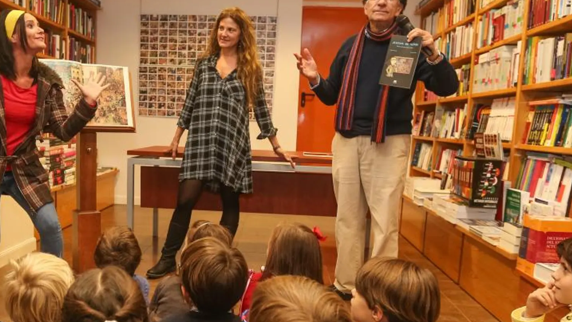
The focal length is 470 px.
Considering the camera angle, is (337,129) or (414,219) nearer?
(337,129)

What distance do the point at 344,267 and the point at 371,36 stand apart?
1.16 m

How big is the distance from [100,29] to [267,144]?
2.27m

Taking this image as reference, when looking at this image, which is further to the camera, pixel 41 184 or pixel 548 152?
pixel 548 152

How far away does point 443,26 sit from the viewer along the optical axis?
4.57 meters

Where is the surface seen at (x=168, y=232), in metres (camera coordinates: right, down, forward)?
(-0.69, 0.42, 2.68)

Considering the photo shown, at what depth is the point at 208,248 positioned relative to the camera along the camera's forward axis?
1.26 meters

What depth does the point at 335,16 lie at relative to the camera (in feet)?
17.6

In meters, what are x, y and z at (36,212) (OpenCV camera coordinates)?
(-1.09, 0.22, 1.98)

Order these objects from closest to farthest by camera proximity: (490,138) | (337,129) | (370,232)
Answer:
(337,129), (490,138), (370,232)

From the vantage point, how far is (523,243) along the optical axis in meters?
2.24

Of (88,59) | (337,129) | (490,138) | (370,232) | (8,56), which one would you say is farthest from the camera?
(88,59)

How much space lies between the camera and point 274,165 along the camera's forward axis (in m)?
3.13

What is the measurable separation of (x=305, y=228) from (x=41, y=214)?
118 cm

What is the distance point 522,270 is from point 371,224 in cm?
150

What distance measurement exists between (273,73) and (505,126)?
2619 millimetres

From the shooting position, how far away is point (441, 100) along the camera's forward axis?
4.37 m

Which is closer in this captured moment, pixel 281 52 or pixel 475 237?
pixel 475 237

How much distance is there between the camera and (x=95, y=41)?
5.14m

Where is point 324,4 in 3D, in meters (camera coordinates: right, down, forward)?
(0.43, -1.76, 5.33)

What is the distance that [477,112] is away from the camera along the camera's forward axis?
3689 millimetres

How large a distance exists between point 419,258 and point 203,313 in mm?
2691

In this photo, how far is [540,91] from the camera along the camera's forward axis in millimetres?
2976
